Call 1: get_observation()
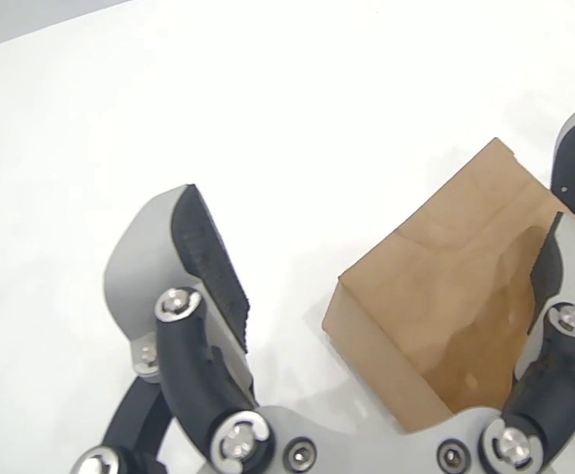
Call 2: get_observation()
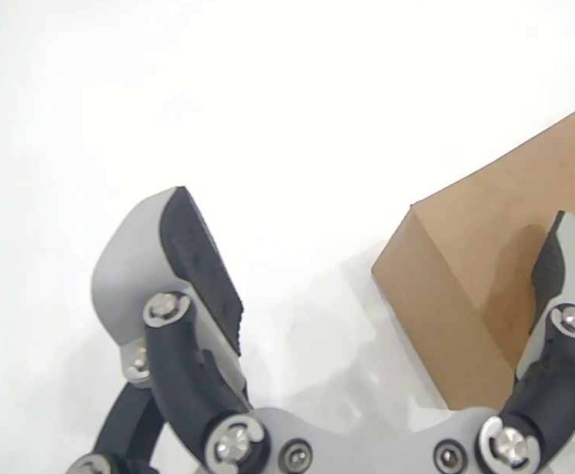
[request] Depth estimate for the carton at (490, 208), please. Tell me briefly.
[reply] The camera is 4.8 in from the carton at (490, 208).
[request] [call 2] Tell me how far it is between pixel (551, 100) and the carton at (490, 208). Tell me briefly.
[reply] About 9.7 in.
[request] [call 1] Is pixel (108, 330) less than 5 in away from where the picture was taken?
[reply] no
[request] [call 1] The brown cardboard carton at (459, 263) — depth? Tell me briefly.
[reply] Somewhere near 4.9 in.
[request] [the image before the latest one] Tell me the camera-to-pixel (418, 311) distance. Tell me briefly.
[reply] The depth is 4.9 in.
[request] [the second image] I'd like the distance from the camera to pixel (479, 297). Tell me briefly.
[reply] Close to 4.7 in.
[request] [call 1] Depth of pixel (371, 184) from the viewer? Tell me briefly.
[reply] Pixel (371, 184) sits about 9.8 in away.
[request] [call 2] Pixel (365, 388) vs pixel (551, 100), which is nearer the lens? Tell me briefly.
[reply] I'd say pixel (365, 388).
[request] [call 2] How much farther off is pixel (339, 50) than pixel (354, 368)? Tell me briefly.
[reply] About 4.0 in further away.
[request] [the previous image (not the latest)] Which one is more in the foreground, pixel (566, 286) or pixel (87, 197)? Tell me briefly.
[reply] Pixel (566, 286) is nearer.
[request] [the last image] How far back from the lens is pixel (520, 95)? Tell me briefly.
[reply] The depth is 10.9 in.
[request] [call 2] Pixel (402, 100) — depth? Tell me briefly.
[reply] Roughly 10.4 in.
